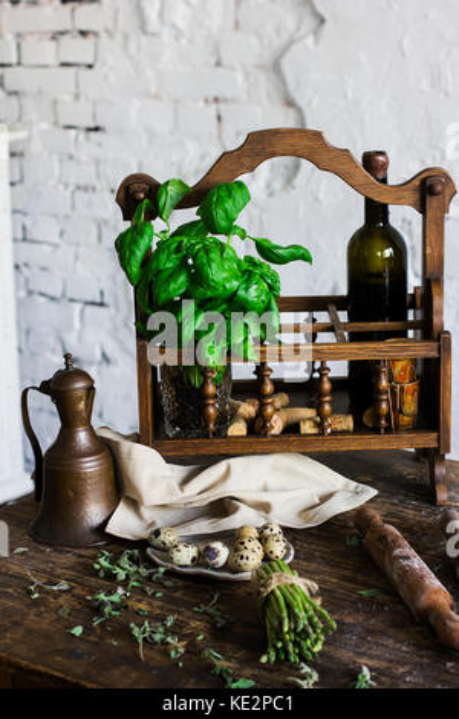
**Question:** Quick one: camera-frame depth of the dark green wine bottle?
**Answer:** 4.9 feet

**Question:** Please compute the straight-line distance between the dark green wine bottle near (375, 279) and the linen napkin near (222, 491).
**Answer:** 1.0 feet

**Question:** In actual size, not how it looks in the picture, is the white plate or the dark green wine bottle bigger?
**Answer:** the dark green wine bottle

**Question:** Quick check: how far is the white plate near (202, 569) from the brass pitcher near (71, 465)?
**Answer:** 0.6 feet

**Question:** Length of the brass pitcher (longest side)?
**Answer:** 0.7 feet

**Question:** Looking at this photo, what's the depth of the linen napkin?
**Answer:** 4.5 feet

